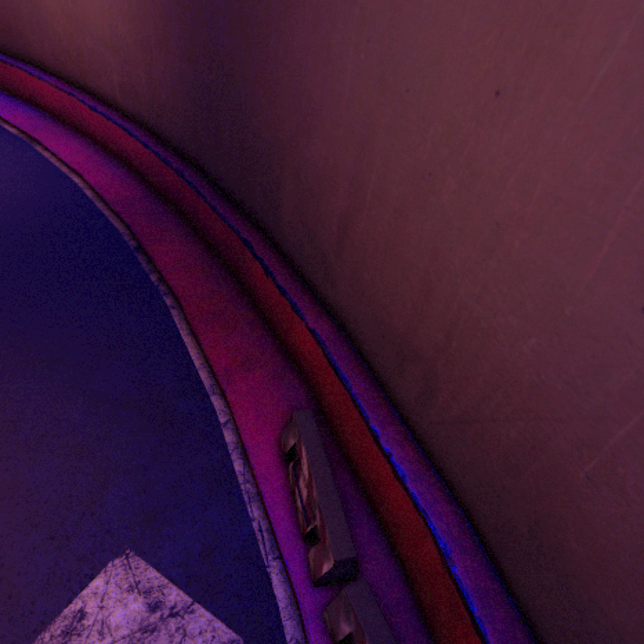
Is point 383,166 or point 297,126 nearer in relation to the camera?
point 383,166

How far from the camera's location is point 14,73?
18.5 meters

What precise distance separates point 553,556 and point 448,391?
7.04 feet

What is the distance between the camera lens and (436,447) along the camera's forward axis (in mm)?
6212

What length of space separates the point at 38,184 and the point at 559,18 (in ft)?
48.6

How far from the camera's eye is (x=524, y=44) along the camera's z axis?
429 cm

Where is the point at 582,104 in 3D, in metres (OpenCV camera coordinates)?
(2.12, -1.76, 3.86)

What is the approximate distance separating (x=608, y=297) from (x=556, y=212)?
908 millimetres

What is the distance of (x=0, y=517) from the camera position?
19.9 ft

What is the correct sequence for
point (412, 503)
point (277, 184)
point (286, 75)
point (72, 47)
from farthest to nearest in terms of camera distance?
1. point (72, 47)
2. point (277, 184)
3. point (286, 75)
4. point (412, 503)

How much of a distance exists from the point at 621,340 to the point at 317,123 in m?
5.97

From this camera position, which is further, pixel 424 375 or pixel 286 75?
pixel 286 75

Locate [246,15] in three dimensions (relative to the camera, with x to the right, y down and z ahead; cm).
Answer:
(-148, -588, 906)

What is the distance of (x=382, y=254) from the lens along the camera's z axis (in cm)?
687

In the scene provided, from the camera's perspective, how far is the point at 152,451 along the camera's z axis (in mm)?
7322

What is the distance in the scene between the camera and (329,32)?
23.2 ft

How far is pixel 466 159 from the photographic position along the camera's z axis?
5087mm

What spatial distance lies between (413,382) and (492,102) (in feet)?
11.8

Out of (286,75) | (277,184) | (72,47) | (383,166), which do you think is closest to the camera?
(383,166)

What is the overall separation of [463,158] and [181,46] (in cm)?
976

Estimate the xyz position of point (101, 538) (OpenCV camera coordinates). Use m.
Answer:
(-3.21, 3.16, 6.08)

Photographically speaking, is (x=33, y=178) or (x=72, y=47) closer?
(x=33, y=178)

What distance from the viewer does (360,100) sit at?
673cm
